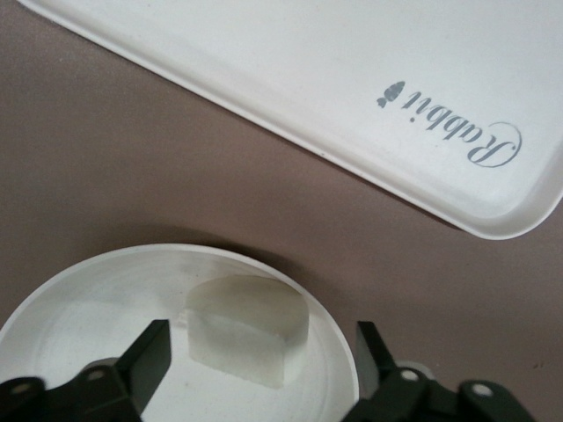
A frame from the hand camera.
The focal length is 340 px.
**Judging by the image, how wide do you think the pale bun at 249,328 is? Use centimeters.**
6.1

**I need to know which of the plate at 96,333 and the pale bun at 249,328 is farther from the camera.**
plate

